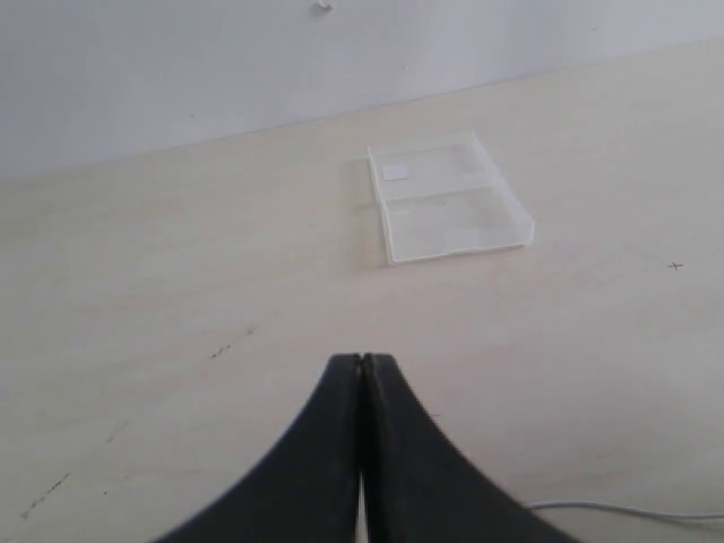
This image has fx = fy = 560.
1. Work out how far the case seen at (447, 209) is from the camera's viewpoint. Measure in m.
0.482m
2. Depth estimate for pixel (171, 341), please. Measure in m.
0.390m
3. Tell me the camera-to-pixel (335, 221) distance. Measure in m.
0.489m
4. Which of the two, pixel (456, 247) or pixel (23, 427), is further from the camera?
Pixel (456, 247)
